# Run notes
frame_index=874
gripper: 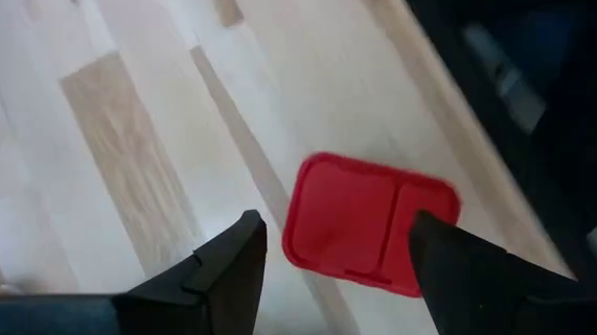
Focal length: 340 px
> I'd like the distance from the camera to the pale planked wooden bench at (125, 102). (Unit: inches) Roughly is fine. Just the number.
9
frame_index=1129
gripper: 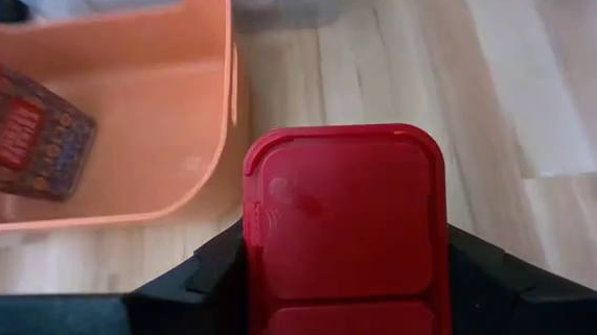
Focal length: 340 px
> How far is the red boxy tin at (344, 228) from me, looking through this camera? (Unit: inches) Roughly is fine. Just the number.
3
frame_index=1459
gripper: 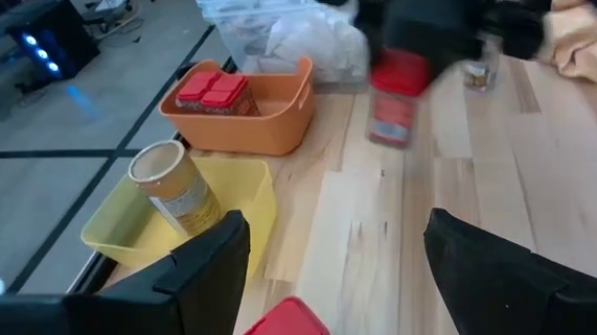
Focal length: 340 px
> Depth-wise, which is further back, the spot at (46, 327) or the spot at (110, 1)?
spot at (110, 1)
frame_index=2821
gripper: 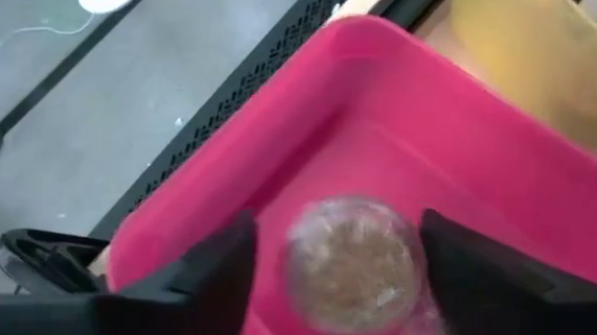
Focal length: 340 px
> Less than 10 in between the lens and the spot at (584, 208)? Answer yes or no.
yes
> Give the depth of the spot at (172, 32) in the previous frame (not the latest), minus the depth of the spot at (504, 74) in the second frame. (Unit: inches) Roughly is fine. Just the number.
126
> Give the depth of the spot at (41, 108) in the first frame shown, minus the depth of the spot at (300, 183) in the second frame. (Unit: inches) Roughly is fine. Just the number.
6
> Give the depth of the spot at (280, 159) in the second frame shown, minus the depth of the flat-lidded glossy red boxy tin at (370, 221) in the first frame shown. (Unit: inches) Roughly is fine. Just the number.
-2
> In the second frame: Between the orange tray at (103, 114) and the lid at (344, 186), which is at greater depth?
orange tray
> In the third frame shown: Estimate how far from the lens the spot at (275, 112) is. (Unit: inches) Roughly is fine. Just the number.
22
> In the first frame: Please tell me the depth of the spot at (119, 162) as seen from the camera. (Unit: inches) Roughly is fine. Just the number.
9
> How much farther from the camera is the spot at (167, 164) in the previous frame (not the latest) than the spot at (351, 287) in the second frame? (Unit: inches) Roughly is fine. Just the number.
11
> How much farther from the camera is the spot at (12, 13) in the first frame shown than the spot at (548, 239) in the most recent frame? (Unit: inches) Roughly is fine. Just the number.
4
